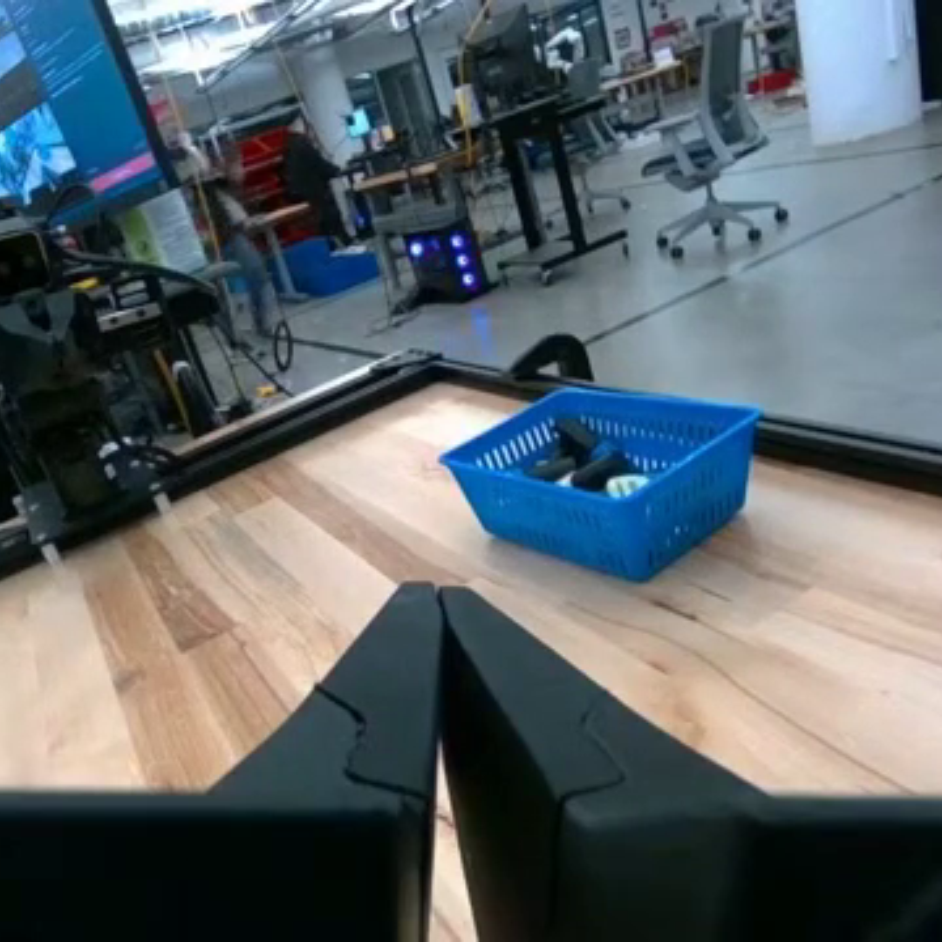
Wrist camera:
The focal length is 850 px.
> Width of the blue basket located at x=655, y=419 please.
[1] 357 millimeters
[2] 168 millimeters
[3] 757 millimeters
2
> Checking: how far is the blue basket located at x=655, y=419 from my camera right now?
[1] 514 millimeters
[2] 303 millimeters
1
